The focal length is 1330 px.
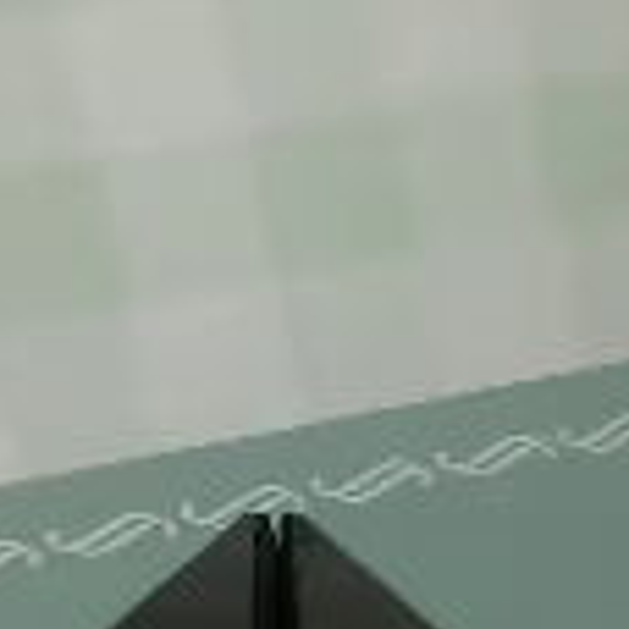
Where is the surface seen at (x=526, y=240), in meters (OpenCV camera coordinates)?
(0.057, -0.020, 0.360)

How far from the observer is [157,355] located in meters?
0.339

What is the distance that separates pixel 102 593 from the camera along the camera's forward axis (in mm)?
337

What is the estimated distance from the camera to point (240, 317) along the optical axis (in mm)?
343

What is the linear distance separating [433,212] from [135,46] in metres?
0.089

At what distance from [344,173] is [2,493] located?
120mm

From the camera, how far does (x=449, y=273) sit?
1.165 ft

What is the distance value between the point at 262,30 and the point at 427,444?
117 mm

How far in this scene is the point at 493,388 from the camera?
1.175 feet

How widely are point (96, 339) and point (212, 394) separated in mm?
33

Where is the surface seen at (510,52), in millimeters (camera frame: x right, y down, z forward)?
(52, -70, 359)

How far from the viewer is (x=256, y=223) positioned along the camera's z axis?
34.4cm

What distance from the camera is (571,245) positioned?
0.362 meters

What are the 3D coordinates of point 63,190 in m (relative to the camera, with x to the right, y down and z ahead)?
(-0.063, -0.031, 0.333)

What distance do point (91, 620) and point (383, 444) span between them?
89 millimetres

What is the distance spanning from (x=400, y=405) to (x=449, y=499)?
0.095 feet

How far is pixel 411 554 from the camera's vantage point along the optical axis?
35.4cm

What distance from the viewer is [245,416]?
34.4cm
